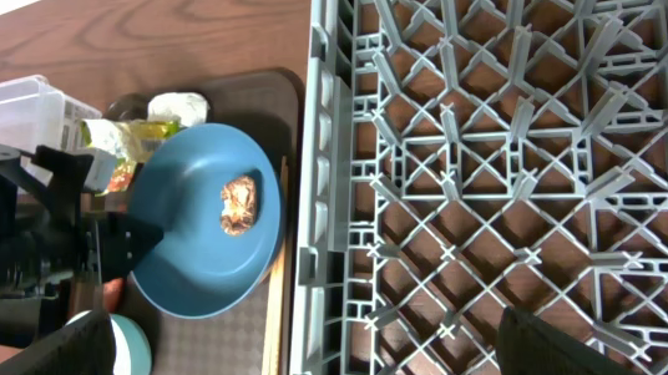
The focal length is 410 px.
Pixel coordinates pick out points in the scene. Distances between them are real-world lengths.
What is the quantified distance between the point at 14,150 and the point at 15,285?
0.363 feet

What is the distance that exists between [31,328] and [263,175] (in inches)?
16.10

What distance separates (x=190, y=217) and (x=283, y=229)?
0.134m

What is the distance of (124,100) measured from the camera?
53.5 cm

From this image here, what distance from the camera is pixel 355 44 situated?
42.4cm

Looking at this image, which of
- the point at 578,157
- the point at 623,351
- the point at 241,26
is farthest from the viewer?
the point at 241,26

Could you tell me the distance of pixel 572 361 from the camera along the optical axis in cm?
6.9

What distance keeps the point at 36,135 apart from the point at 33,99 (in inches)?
3.80

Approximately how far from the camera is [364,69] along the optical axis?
1.375 feet

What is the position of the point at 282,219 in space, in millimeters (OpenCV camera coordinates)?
(-51, 32, 395)

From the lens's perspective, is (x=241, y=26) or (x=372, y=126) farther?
(x=241, y=26)

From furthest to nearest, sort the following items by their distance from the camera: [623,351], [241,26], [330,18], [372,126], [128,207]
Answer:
[241,26]
[128,207]
[372,126]
[330,18]
[623,351]

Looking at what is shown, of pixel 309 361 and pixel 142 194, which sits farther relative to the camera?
pixel 142 194

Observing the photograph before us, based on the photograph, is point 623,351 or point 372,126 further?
point 372,126

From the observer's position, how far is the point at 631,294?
12.34 inches

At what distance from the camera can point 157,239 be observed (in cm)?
43.8

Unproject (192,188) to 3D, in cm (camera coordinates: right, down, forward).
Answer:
(-16.8, 0.1, 46.9)

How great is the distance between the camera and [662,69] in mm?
331

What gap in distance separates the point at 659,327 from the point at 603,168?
0.122m

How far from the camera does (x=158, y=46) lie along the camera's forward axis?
54.8 centimetres

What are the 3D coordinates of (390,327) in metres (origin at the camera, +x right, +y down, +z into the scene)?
(0.051, 0.128, 0.371)

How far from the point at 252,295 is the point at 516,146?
11.64 inches

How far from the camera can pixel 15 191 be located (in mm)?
299
